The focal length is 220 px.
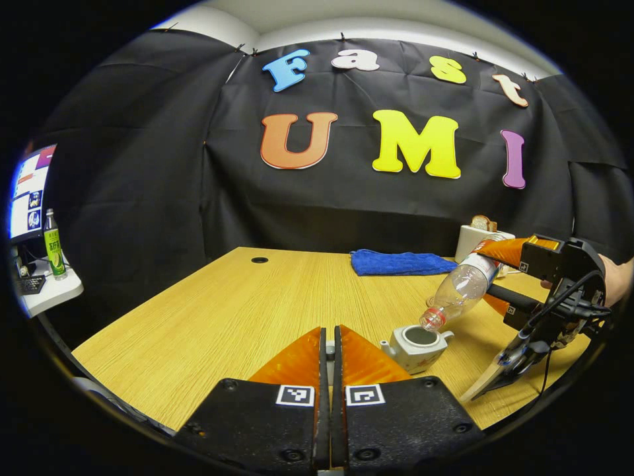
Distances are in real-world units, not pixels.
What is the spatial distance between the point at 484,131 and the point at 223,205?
1.169 m

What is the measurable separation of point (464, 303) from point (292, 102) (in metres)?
0.958

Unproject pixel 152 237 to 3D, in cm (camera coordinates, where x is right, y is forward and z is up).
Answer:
(-59.4, 58.7, 0.7)

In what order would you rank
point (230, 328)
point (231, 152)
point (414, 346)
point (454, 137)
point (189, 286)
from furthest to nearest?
point (231, 152)
point (454, 137)
point (189, 286)
point (230, 328)
point (414, 346)

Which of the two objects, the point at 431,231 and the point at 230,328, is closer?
the point at 230,328

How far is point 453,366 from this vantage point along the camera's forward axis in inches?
7.33

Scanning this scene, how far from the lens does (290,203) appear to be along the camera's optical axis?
0.756 metres

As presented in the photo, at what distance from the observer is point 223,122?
28.99 inches

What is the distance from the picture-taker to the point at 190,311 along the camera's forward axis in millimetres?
307

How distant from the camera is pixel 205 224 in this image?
80.9cm

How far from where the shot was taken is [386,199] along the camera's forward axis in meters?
0.699

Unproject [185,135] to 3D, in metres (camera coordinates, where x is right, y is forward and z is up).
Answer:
(-0.539, 0.635, 0.472)

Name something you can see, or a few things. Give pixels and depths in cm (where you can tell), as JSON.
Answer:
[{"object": "desk", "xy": [222, 311], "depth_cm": 33.1}, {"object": "teapot", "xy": [417, 345], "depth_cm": 17.7}, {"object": "water bottle", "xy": [461, 289]}]

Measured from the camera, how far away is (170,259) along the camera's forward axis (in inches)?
26.19

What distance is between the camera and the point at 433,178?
2.154ft

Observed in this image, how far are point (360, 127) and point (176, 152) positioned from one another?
71.9 centimetres

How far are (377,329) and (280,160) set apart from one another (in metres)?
0.716

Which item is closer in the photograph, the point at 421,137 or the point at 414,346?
the point at 414,346
